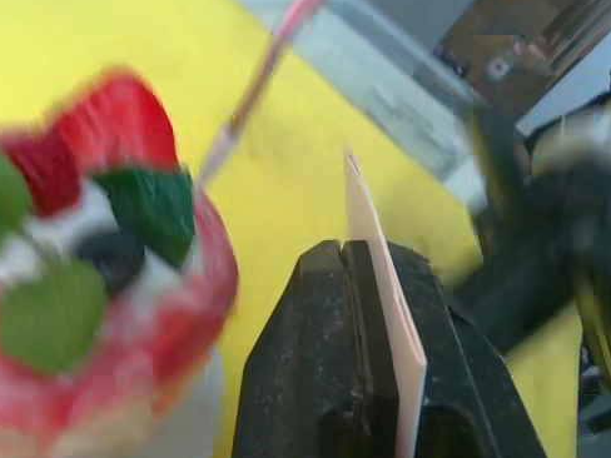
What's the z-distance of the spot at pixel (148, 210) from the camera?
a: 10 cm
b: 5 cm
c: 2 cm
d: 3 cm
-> a: 10 cm
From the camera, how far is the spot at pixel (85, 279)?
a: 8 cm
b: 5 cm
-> a: 8 cm
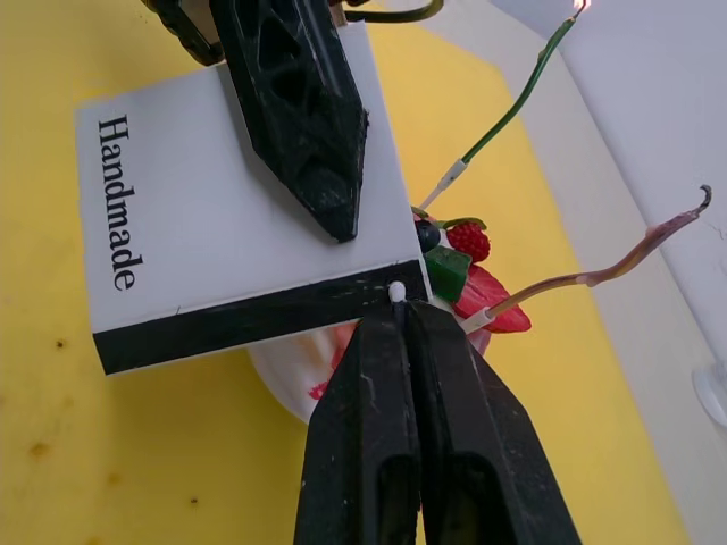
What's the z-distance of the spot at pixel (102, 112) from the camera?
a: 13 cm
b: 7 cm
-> a: 13 cm
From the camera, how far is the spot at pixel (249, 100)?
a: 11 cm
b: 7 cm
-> a: 11 cm
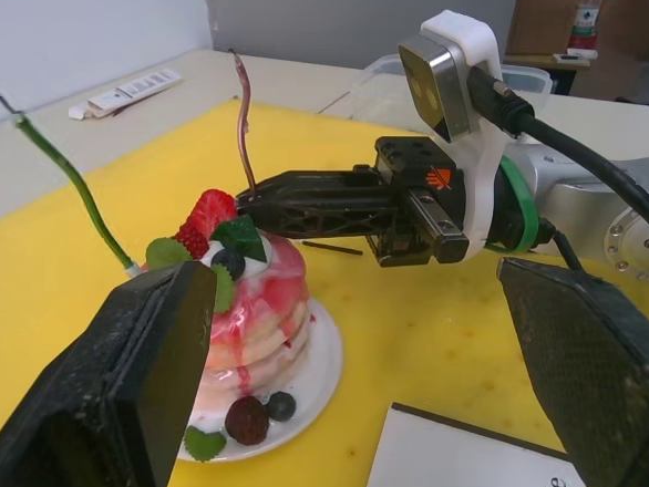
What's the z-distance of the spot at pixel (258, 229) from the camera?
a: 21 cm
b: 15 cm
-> a: 21 cm
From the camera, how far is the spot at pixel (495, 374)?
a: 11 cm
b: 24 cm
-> b: 24 cm
